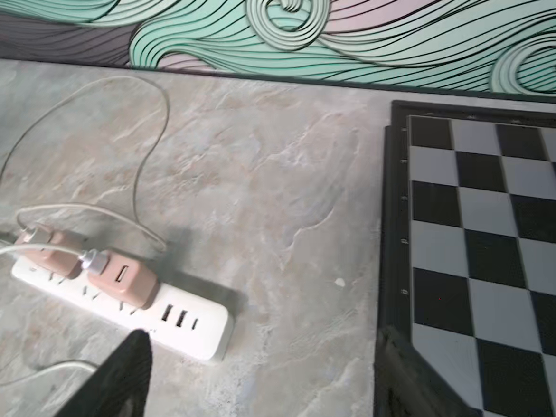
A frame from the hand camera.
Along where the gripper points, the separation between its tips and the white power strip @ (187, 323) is 120 mm.
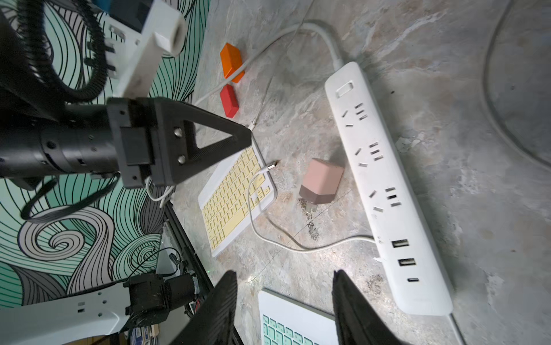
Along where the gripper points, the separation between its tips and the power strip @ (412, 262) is 48 mm.
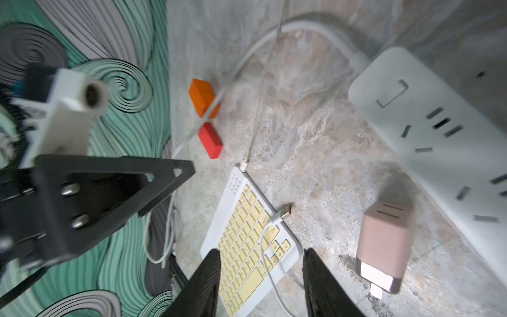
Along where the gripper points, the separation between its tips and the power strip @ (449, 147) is 25 mm.
